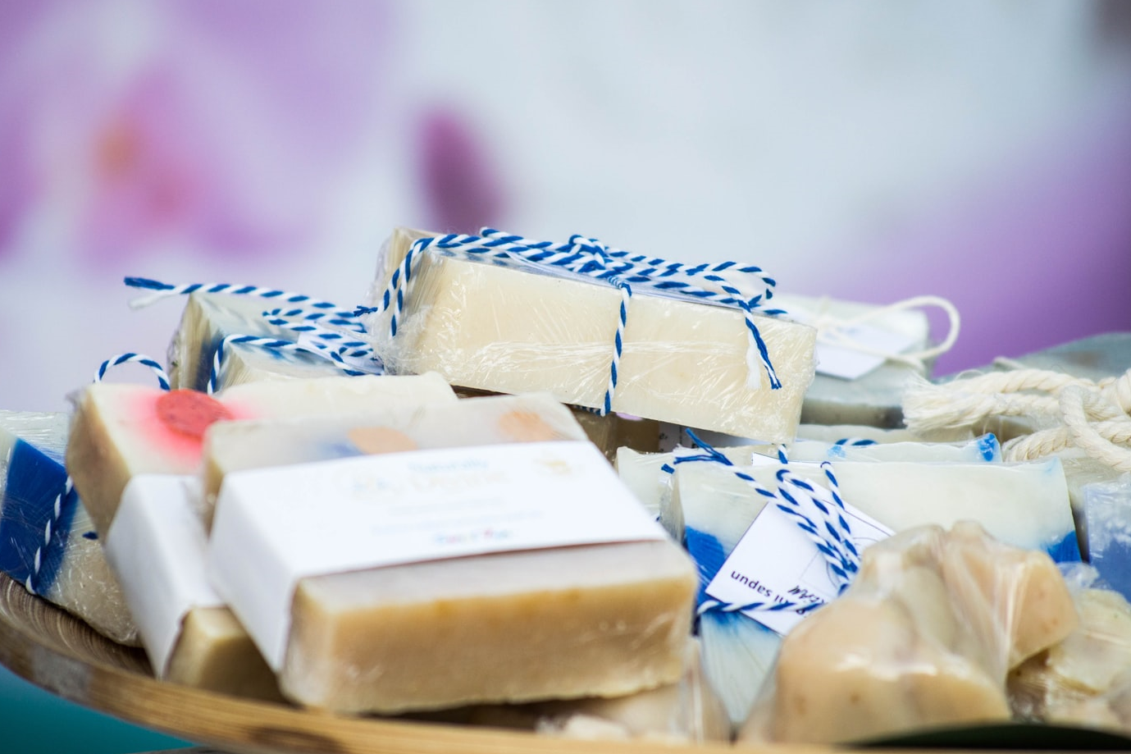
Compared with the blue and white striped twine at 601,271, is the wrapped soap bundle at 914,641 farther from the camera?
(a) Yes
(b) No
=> b
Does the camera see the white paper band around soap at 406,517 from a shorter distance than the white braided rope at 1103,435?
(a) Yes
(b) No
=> a
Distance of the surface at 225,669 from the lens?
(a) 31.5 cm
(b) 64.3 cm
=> a
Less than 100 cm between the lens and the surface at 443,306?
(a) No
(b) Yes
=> b
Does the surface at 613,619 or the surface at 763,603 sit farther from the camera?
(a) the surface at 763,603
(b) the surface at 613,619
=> a
